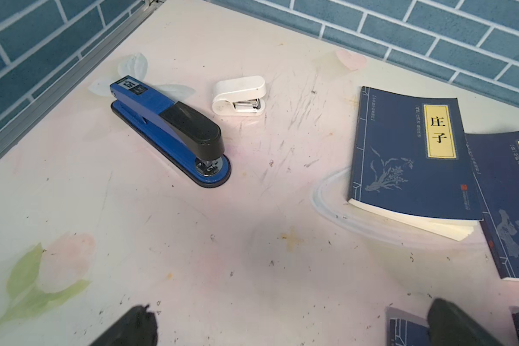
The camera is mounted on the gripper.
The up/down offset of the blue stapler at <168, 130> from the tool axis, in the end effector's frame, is 29 mm down.
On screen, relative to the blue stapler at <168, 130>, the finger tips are lower.
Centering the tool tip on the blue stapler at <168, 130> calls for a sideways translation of 119 mm to the left.
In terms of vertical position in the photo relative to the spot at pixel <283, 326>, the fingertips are further up.
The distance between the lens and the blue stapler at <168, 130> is 282 mm.
